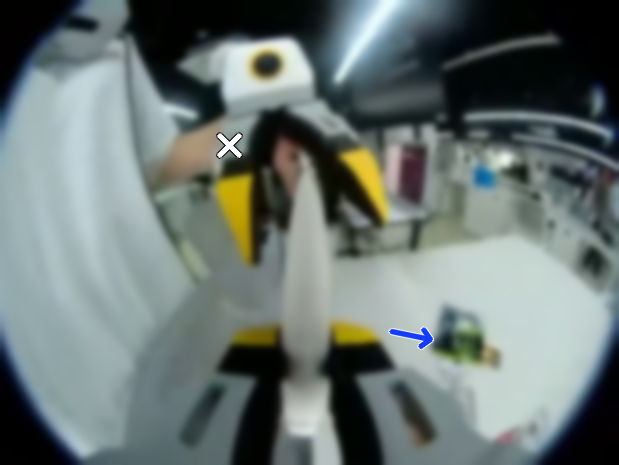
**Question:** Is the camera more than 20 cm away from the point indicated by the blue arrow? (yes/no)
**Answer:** Yes.

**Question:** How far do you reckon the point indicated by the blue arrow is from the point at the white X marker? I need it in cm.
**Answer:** 44.9 cm.

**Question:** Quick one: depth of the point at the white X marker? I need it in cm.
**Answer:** 12.8 cm.

